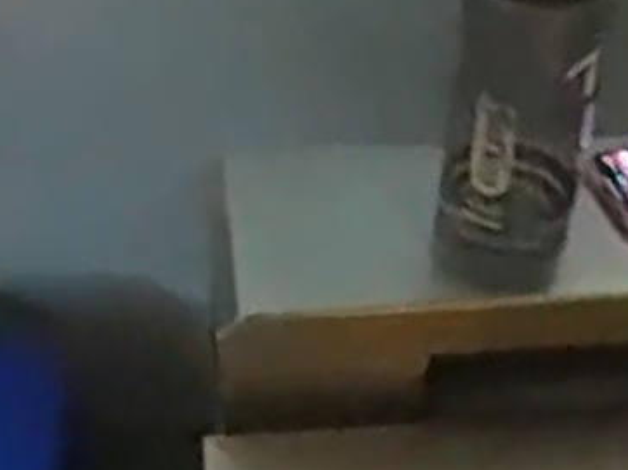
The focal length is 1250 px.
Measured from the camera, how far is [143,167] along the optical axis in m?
1.50

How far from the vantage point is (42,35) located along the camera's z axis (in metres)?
1.30

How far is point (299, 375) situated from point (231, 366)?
0.153 ft

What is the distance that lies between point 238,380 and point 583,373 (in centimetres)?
23.3

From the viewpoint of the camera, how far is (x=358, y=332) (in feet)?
2.63

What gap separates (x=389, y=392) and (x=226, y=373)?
111 mm

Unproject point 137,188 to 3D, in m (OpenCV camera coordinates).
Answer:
(-0.216, -0.058, 1.537)

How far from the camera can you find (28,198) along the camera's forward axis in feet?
5.09

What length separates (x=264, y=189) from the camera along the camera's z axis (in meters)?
0.88

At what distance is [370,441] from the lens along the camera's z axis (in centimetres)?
85.0

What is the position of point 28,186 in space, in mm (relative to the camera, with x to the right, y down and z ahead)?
(-349, -60, 1536)

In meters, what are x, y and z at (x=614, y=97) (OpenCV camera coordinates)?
(0.262, -0.119, 1.084)

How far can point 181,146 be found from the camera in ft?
4.88

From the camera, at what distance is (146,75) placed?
138.5 cm

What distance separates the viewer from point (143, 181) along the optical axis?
1.52m

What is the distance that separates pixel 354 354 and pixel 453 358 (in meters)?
0.07

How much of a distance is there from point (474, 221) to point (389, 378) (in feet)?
0.38
